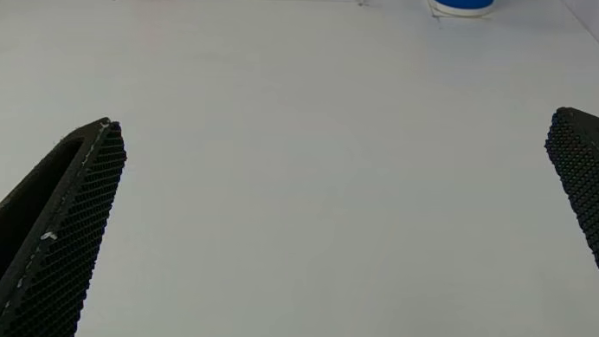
How far away from the viewer does the spot at pixel (272, 314) sit?
[A] 40.8 cm [B] 25.7 cm [C] 10.3 cm [D] 16.3 cm
Answer:
[B]
How far off is the spot at pixel (214, 160) from whoever took this picture?
[A] 34.0 cm [B] 5.3 cm [C] 9.8 cm [D] 18.3 cm
Answer:
[A]
So how far away from us is the spot at pixel (427, 133) in this picture?
[A] 36.9 cm [B] 18.8 cm
Answer:
[A]
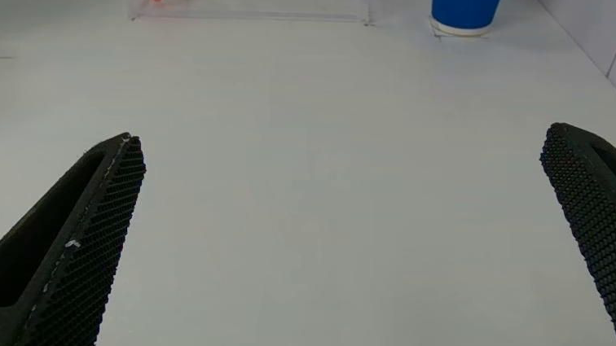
How far away from the viewer does the spot at pixel (447, 85) sit?
[A] 434.6 cm [B] 43.3 cm [C] 201.5 cm [D] 93.4 cm
Answer:
[B]
How far off is the spot at pixel (556, 30) from whoever took this picture?
[A] 26.4 cm [B] 13.3 cm [C] 52.4 cm
Answer:
[C]
So how far away from us is the spot at pixel (404, 147) in this picture?
[A] 16.7 cm [B] 36.5 cm
Answer:
[B]
